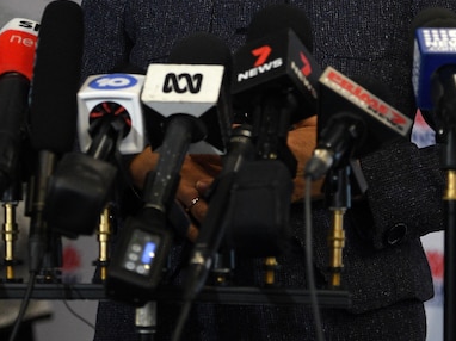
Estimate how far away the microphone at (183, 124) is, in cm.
327.7
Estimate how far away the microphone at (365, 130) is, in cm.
328.7
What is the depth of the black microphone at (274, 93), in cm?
329.4
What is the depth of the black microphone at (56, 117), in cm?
331.2
